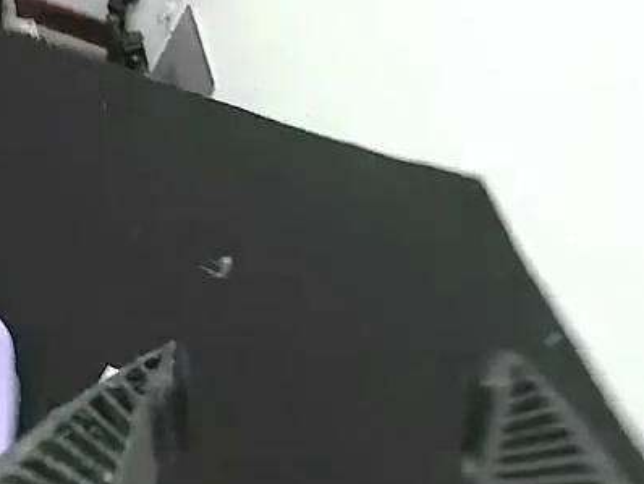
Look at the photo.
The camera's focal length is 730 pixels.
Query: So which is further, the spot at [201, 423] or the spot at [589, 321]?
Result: The spot at [589, 321]
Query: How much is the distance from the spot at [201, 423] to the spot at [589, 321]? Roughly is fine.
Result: 38 cm
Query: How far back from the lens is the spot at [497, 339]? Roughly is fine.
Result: 48 cm
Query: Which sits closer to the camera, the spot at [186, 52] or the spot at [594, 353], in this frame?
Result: The spot at [594, 353]
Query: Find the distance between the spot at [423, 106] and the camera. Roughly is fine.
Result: 78 cm
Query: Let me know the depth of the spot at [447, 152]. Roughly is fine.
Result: 74 cm
